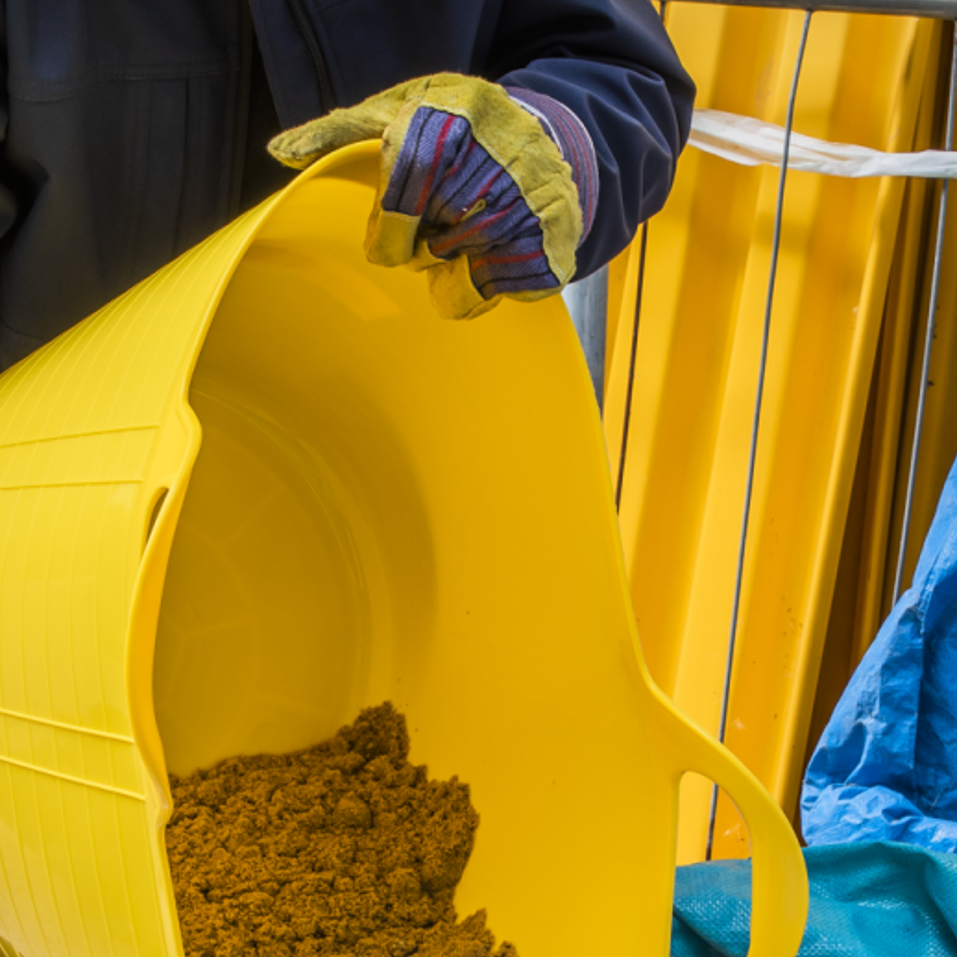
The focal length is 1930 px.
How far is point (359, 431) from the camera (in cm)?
103.8
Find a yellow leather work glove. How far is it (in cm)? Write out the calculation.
Pixel: (468, 185)
Opposite edges: (320, 119), (582, 237)
Apparent size = sqrt((582 - 320)**2 + (237 - 119)**2) = 287 px
True size ~ 11.6 cm
Depth = focal length * true size / apparent size = 1930 * 11.6 / 287 = 78.0 cm
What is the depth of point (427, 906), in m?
1.02
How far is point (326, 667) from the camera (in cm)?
108.5
